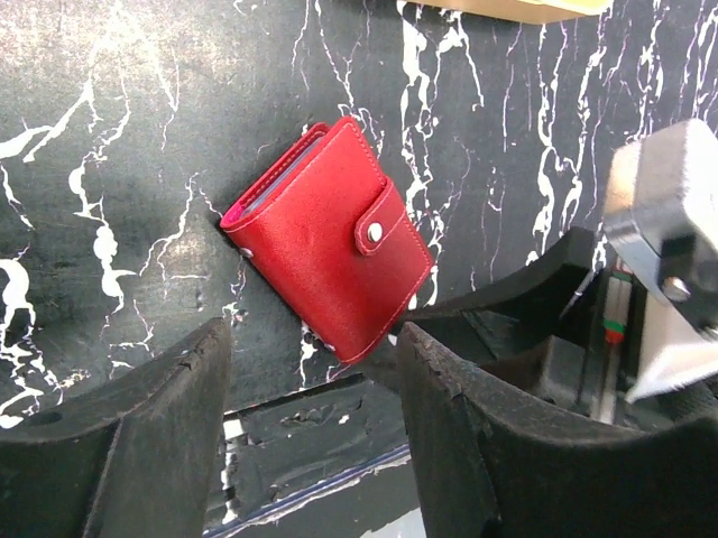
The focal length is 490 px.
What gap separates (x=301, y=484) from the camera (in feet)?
0.92

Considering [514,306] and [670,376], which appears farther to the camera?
[514,306]

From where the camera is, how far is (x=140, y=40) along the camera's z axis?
175 millimetres

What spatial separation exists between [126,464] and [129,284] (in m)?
0.14

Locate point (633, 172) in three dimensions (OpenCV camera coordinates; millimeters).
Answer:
(78, -28, 144)

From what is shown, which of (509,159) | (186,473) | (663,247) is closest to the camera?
(186,473)

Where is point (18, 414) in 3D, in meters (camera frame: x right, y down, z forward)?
(-0.131, 0.056, 0.174)

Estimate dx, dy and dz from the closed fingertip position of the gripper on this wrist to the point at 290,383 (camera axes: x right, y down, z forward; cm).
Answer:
(-2.2, 4.2, 10.8)

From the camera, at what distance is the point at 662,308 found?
0.17 meters

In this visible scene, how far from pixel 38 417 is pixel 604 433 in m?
0.08

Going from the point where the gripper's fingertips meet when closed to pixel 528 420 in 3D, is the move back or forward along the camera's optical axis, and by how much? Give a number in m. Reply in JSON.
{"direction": "back", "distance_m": 0.072}

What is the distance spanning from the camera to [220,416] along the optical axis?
133 mm

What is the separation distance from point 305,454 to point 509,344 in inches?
5.13

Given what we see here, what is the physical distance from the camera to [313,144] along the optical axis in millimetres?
219

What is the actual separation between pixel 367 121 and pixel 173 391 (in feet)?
0.64

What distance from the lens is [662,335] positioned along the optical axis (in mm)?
161

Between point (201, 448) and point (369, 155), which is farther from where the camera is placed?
point (369, 155)

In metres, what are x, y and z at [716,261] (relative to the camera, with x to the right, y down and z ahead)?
(0.088, -0.002, 0.126)

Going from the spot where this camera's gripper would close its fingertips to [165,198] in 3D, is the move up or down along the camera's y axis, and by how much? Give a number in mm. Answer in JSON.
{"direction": "up", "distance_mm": 48}

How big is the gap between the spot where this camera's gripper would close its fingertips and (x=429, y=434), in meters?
0.05

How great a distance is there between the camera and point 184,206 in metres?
0.20

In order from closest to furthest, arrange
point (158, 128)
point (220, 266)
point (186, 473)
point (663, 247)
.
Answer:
point (186, 473) → point (663, 247) → point (158, 128) → point (220, 266)

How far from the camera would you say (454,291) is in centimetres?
33.0

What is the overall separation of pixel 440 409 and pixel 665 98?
492 mm

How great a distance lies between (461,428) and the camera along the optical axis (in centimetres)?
8.5

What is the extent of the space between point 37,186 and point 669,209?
0.642 ft

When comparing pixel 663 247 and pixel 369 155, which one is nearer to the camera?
pixel 663 247
